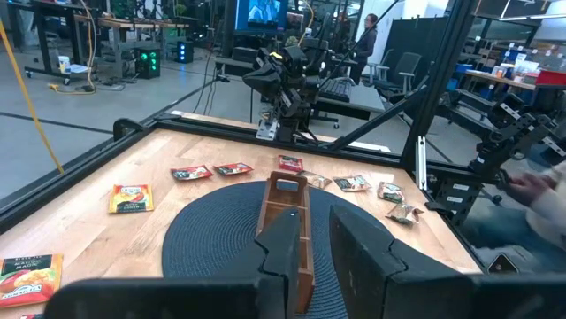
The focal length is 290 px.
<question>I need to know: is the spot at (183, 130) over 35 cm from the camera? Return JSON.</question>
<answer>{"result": true}</answer>
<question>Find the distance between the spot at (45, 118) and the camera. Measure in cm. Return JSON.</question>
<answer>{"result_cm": 269.1}</answer>
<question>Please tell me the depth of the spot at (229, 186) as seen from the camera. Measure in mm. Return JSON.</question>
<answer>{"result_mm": 578}</answer>
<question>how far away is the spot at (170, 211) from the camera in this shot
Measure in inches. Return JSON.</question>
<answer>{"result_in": 19.0}</answer>
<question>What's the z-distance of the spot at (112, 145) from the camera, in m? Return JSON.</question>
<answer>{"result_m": 0.627}</answer>
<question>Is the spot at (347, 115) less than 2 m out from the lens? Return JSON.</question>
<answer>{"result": true}</answer>
